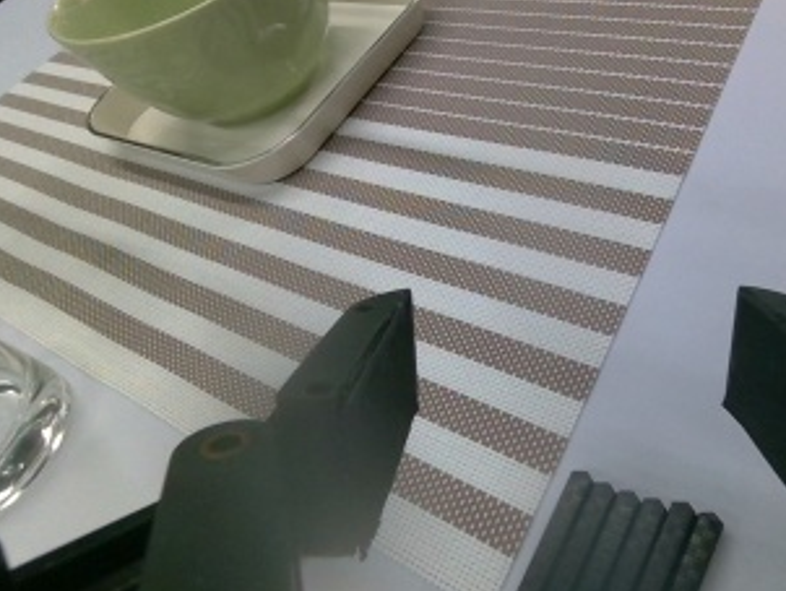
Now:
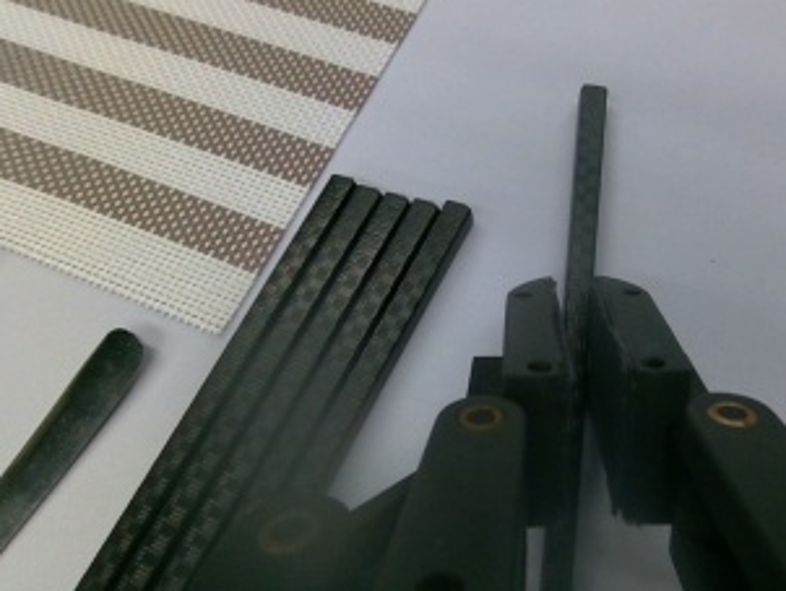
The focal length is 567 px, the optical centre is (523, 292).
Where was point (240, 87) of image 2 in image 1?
[489, 378]
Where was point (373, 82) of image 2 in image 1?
[595, 373]
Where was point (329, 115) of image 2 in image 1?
[561, 406]
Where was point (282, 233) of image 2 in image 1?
[531, 519]
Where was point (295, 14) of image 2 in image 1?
[527, 310]
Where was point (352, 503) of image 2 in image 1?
out of view
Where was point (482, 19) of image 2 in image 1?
[683, 310]
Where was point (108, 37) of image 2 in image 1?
hidden
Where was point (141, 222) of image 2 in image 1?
[421, 502]
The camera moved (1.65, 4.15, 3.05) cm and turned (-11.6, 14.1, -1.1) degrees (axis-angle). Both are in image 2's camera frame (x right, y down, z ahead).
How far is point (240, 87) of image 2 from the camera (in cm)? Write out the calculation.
In image 1: (489, 378)
Lens distortion: small
Corrected for the turn = (489, 378) rotated by (11.6, -14.1, 1.1) degrees = (344, 261)
Disparity in y = 261 - 87 = 174 px
Pixels from centre = 261 - 292 = -31 px
Depth = (focal length * move down - pixels from centre * move ahead) / disparity = (567 * 4.15 - (-31) * 3.05) / 174 = (2353.05 - (-94.55)) / 174 = 2447.6 / 174 = 14.1 cm
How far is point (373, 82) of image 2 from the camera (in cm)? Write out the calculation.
In image 1: (595, 373)
Lens distortion: small
Corrected for the turn = (595, 373) rotated by (11.6, -14.1, 1.1) degrees = (454, 257)
Disparity in y = 257 - 82 = 175 px
Pixels from centre = 257 - 292 = -35 px
Depth = (focal length * move down - pixels from centre * move ahead) / disparity = (567 * 4.15 - (-35) * 3.05) / 175 = (2353.05 - (-106.75)) / 175 = 2459.8 / 175 = 14.1 cm
